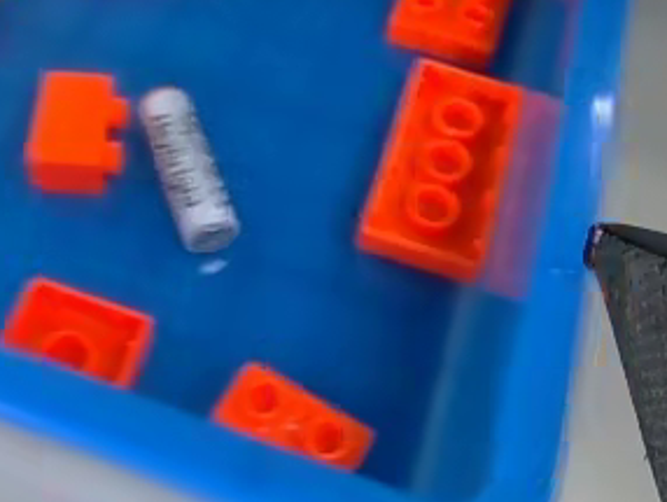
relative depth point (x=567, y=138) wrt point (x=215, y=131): -0.059 m
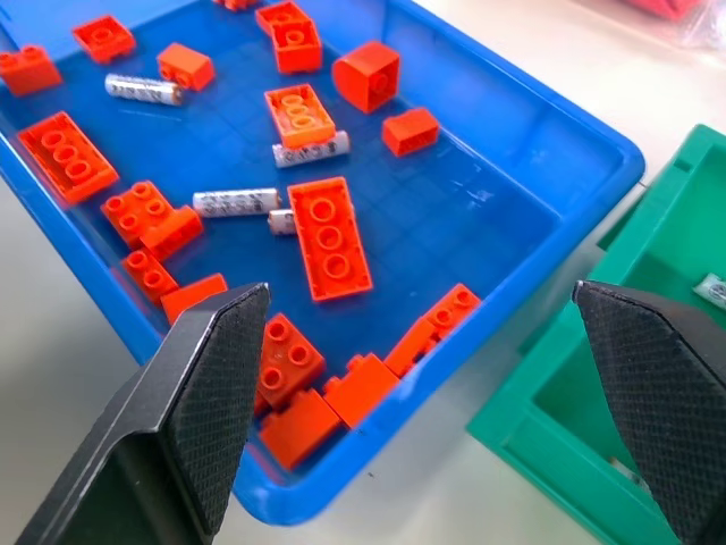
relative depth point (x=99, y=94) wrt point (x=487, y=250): 0.043 m
